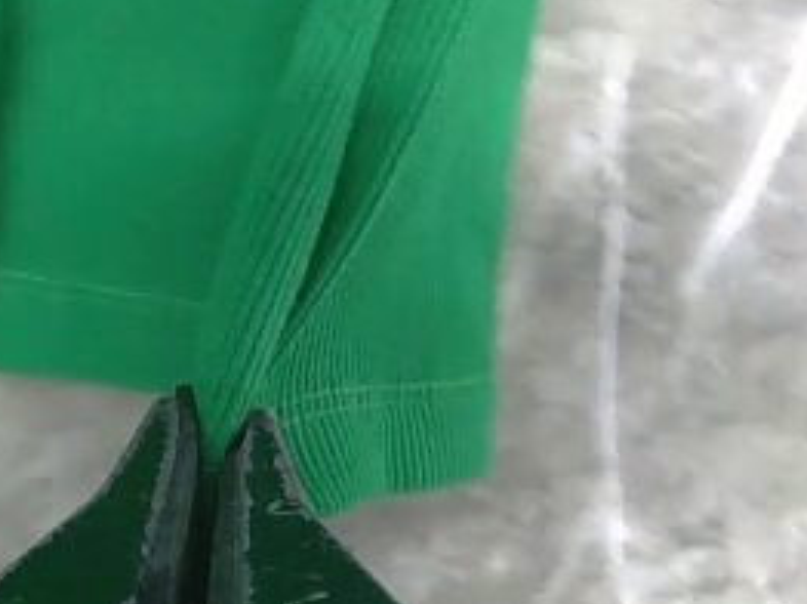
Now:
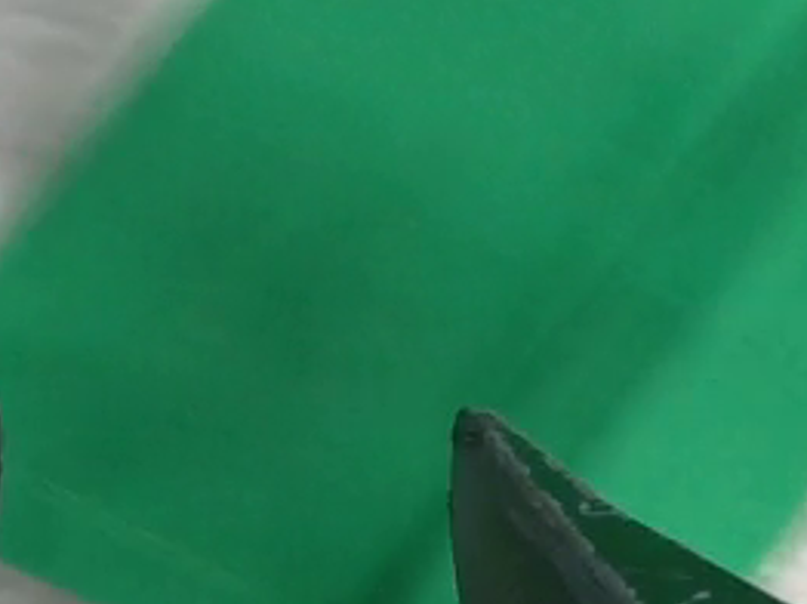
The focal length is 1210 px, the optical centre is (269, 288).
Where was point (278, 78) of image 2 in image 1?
out of view
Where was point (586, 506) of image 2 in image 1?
on the gripper
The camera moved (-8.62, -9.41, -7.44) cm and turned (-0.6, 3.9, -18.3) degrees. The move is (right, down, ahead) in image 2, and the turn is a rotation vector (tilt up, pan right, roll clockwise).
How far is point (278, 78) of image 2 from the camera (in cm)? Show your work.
In image 1: out of view, so can't triangulate
Depth by eye ≈ 21.3 cm
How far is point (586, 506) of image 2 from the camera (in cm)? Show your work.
In image 1: it moves with the camera, so can't triangulate
Depth by eye ≈ 10.9 cm
